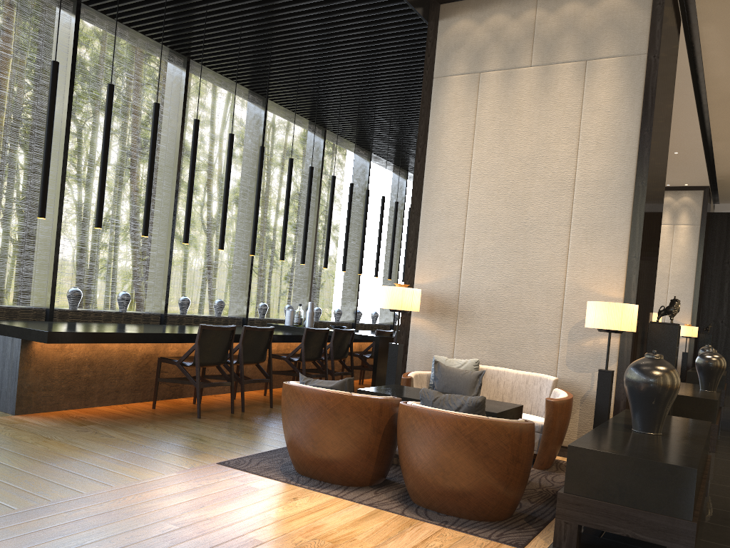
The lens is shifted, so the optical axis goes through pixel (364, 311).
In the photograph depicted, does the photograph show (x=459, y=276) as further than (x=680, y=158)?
No

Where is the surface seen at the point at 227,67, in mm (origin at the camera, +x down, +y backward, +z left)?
(-3087, -7992, 1738)

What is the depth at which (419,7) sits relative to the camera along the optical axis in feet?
19.6

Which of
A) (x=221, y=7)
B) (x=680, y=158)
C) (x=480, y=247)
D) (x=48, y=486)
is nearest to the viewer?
(x=48, y=486)

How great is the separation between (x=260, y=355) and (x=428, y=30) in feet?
11.8

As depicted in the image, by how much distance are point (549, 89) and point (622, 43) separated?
665 millimetres

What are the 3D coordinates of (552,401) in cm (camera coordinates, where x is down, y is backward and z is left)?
(67, -474, -141)

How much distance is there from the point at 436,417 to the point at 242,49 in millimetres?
5665

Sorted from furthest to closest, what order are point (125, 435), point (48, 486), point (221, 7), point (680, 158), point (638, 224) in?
point (680, 158)
point (221, 7)
point (638, 224)
point (125, 435)
point (48, 486)

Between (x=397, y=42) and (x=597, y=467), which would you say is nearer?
(x=597, y=467)

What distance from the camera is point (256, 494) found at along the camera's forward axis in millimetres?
3576

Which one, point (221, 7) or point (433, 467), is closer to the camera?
point (433, 467)

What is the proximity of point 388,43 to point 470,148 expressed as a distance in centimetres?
180

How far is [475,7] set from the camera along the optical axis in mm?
5936

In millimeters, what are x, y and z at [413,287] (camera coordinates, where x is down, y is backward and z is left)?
(-236, -6158, -470)

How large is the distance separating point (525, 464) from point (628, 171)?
2.96 m

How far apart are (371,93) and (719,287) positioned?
36.4 feet

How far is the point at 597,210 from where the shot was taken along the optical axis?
17.4 feet

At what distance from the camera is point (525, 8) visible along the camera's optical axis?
569 centimetres

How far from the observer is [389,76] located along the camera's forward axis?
7.74m

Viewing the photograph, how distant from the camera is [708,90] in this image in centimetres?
840

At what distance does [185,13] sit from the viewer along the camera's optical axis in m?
6.50

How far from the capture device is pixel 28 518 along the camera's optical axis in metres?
2.91
